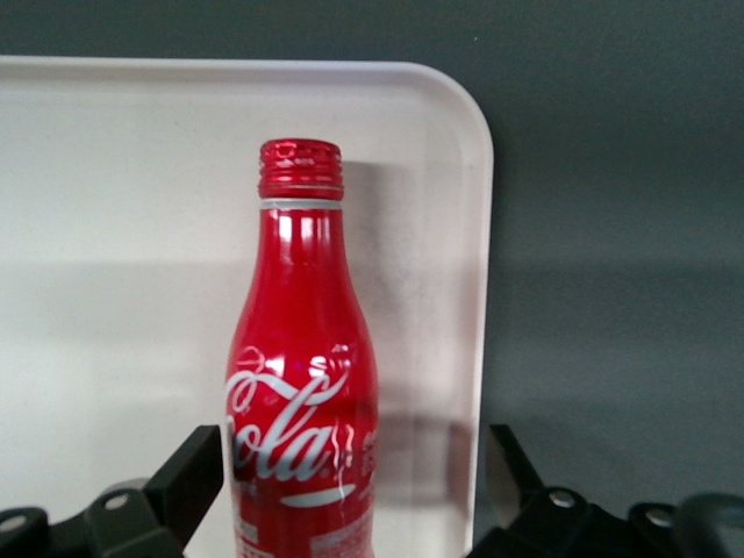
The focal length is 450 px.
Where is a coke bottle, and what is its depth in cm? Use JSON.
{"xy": [303, 372], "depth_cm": 13.3}
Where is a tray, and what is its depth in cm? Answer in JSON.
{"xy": [117, 233], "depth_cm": 18.8}
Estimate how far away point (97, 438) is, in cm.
19.4
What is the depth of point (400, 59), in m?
0.181
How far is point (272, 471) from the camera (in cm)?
13.4
